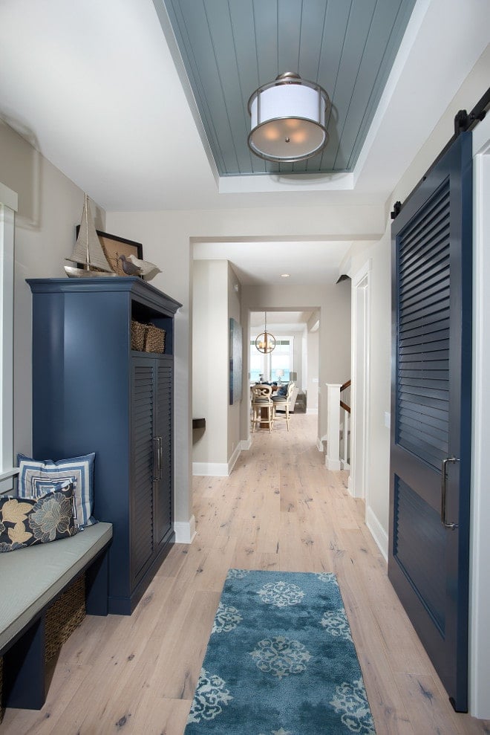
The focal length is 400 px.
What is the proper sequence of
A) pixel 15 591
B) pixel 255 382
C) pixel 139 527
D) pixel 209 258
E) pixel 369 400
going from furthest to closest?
1. pixel 255 382
2. pixel 209 258
3. pixel 369 400
4. pixel 139 527
5. pixel 15 591

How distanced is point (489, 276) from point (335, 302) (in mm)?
5059

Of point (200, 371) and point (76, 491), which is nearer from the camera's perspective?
point (76, 491)

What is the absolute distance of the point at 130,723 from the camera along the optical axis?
153 cm

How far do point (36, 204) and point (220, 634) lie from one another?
2482 mm

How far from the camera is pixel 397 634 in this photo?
2.07m

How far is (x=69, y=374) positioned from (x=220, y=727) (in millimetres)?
1716

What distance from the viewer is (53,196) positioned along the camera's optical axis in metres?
2.39

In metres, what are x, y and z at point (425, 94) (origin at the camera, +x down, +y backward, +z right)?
(-1.21, -1.79, 0.80)

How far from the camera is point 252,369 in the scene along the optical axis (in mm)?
16688

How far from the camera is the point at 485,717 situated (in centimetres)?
152

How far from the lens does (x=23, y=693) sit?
5.28ft

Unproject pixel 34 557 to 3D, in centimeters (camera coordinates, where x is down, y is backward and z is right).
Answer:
(83, -177, -92)

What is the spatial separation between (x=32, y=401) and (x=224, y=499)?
2.52 metres

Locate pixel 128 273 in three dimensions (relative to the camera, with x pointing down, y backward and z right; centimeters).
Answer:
(-63, -270, -78)

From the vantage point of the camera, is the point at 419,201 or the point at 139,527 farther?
the point at 139,527

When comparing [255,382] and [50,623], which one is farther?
[255,382]

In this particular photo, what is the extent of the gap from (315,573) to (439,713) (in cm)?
113

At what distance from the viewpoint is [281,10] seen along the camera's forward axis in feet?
4.84

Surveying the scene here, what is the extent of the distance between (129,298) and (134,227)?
1225 millimetres

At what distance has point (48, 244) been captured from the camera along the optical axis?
7.67 feet

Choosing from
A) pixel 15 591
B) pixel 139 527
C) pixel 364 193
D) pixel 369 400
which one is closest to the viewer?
pixel 15 591

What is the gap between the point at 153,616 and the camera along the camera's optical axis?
2.21 meters
